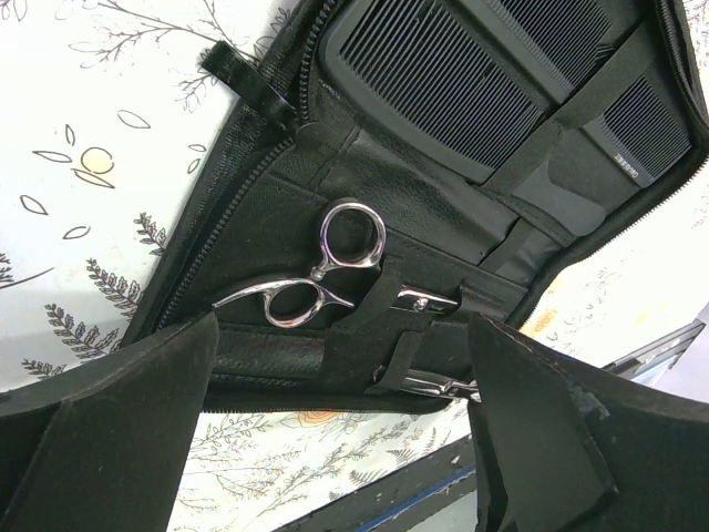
Query: Is the scissors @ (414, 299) left or right of the robot hand?
Result: right
